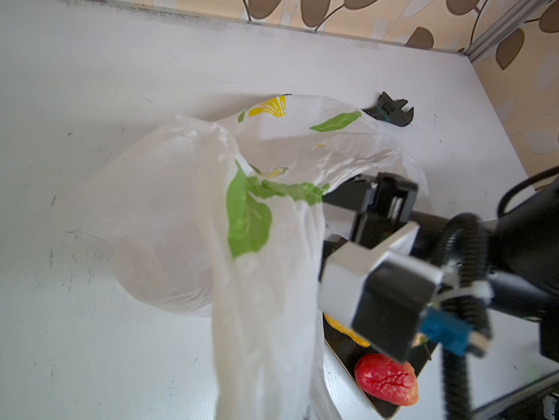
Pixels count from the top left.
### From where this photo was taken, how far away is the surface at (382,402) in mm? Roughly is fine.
319

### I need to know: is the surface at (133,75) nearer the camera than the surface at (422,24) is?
Yes.

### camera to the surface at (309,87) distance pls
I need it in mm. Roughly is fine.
474

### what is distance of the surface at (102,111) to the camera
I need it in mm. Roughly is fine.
328

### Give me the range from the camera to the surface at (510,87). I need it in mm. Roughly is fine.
684

